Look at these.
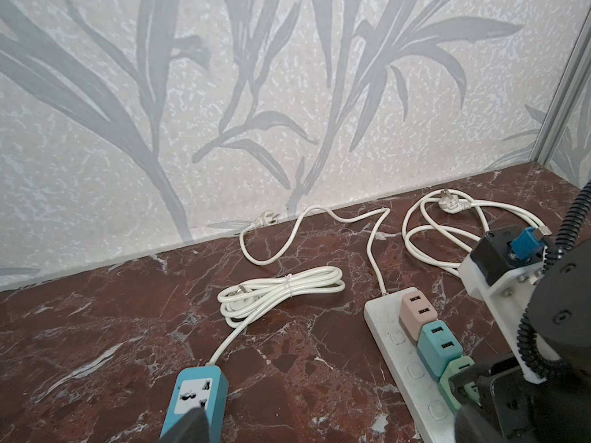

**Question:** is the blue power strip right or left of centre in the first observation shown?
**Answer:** Left

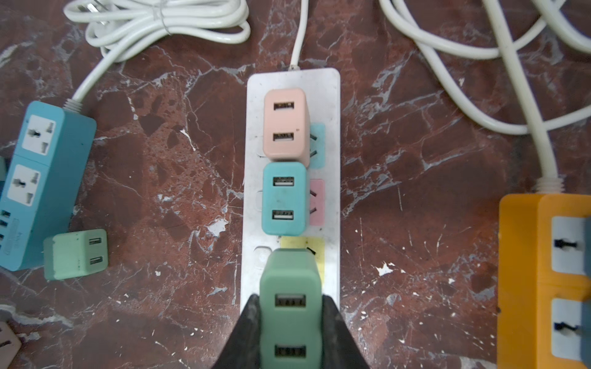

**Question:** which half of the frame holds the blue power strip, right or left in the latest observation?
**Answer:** Left

